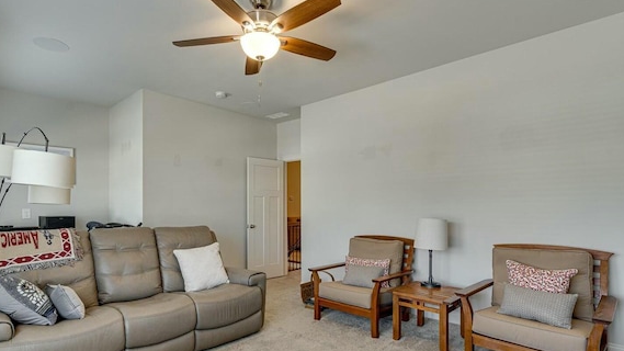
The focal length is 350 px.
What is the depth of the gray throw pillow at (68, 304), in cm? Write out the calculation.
Opposite edges: (56, 284), (77, 319)
True span ≈ 28.7 cm
Apparent span = sqrt((77 - 56)^2 + (319 - 284)^2) = 41 px
Distance from the camera = focal length * true span / apparent span = 350 * 28.7 / 41 = 245.0 cm
